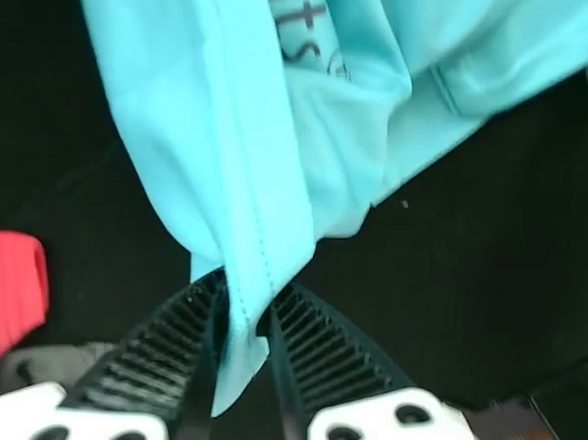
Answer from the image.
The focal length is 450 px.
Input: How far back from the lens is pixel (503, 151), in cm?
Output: 21.7
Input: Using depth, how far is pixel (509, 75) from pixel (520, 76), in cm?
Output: 0.5
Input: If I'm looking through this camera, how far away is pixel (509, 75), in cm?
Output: 18.8
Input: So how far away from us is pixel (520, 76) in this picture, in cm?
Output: 18.9
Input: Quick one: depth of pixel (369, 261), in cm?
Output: 23.9
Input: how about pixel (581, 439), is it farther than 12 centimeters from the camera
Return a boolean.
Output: True
